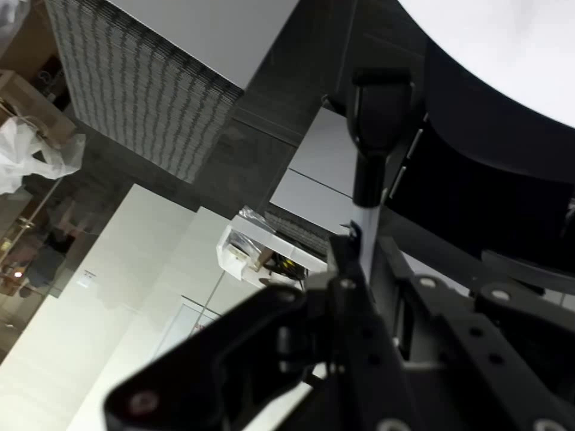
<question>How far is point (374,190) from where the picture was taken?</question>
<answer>It's 16 cm away.</answer>
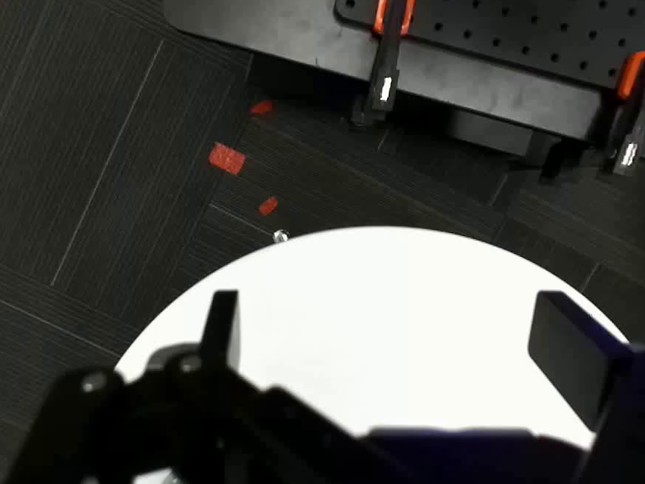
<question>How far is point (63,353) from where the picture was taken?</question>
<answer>It's 112 cm away.</answer>
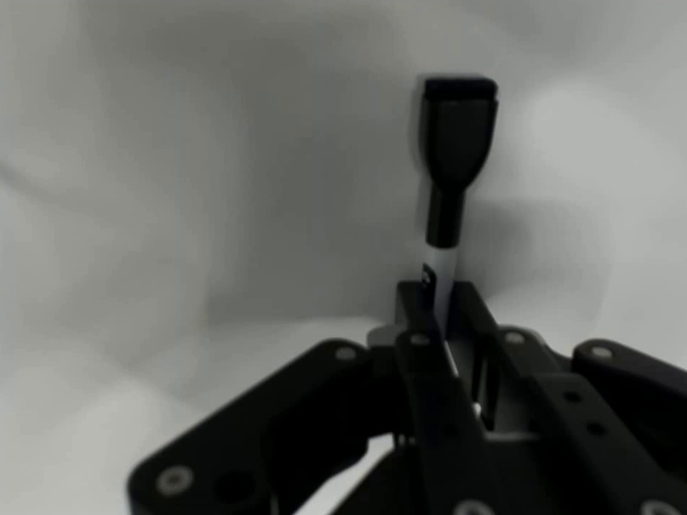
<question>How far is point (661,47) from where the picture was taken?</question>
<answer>It's 14 cm away.</answer>
